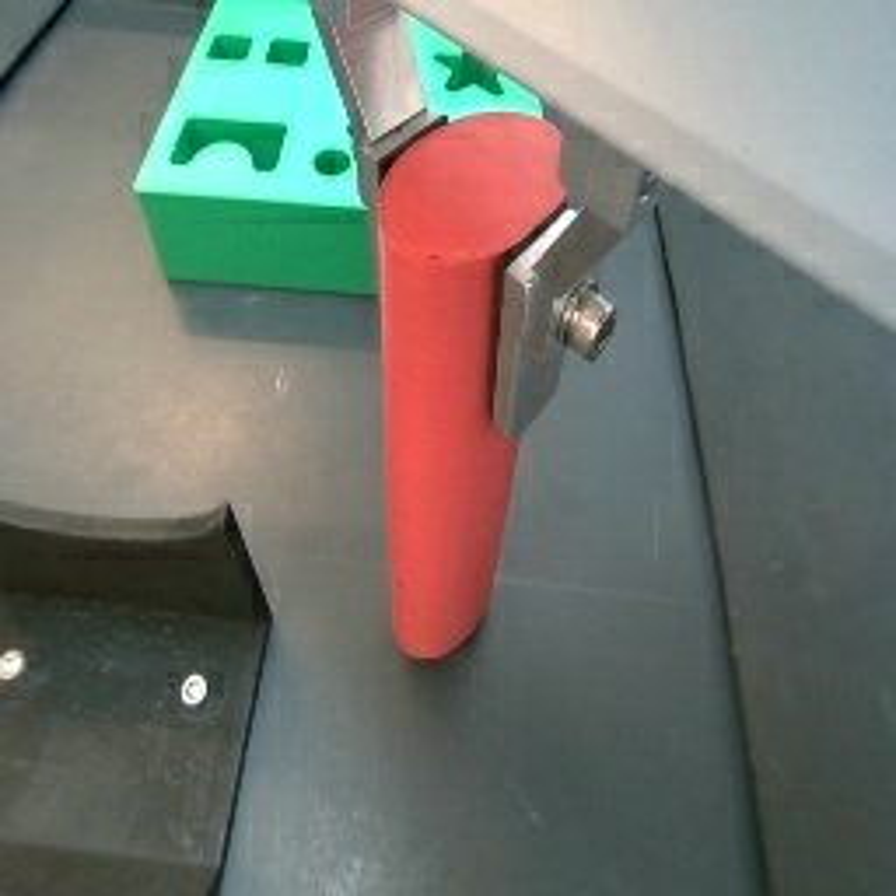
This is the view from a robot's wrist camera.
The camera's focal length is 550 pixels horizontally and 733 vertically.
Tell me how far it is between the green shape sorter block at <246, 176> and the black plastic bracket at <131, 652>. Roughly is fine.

195mm

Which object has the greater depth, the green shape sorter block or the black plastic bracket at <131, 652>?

The green shape sorter block

